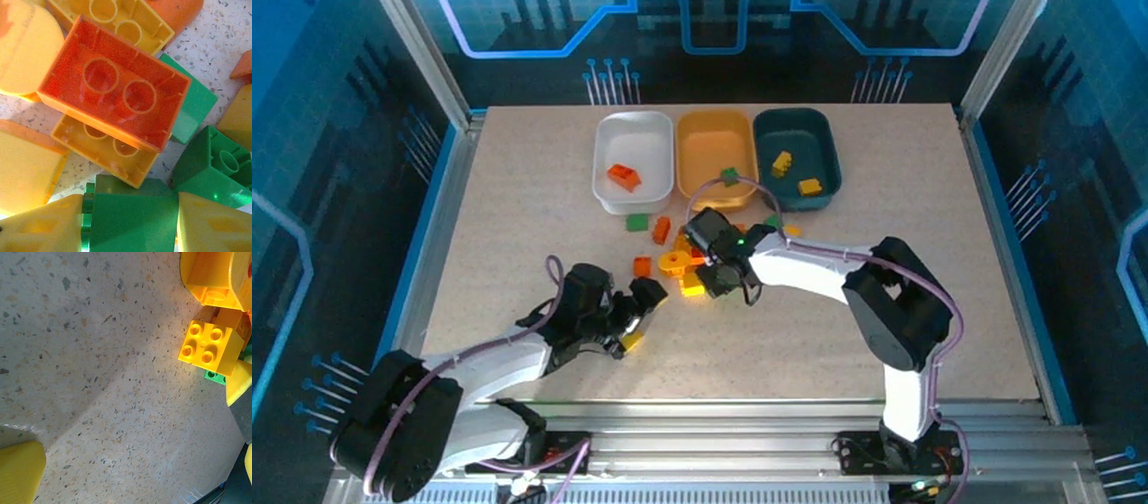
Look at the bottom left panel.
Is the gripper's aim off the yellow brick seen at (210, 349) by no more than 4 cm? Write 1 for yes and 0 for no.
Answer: 0
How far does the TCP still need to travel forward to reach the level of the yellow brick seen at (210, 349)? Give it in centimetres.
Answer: 6.9 cm ahead.
